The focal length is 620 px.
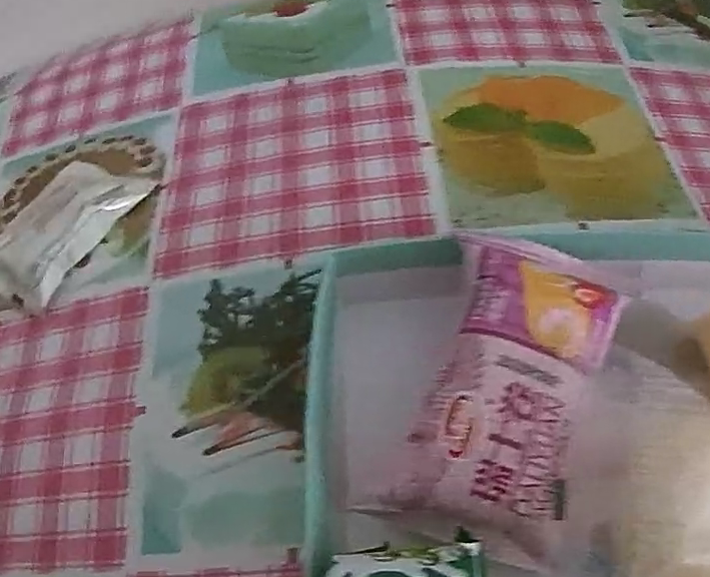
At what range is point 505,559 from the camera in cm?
15.4

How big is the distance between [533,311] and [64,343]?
0.193 meters

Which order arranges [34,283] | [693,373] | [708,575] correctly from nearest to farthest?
[708,575]
[693,373]
[34,283]

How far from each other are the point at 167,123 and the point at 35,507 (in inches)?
8.26

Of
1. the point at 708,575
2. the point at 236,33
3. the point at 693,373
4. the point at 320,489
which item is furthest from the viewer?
the point at 236,33

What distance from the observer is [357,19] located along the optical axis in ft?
1.134

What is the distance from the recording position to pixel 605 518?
144 millimetres

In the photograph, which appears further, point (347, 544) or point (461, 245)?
point (461, 245)

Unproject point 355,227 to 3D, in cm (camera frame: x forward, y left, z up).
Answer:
(26.1, 0.0, 2.6)

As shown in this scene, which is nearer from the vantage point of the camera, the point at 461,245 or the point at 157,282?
the point at 461,245

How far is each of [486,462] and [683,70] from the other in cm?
28.3

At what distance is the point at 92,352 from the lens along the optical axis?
244mm

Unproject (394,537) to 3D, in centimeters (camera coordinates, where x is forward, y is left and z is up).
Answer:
(17.5, -1.2, -7.5)

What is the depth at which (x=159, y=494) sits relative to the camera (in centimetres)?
20.1

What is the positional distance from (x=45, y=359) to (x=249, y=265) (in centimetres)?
9.9

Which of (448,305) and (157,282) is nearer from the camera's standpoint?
(448,305)

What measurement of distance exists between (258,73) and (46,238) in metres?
0.146

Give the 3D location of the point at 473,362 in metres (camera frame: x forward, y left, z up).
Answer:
(0.171, -0.033, -0.020)

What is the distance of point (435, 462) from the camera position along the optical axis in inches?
6.29

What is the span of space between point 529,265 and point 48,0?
0.401 meters

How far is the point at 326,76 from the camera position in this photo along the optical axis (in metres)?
0.324

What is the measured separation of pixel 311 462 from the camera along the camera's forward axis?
171 mm

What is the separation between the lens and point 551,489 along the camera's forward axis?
152 millimetres
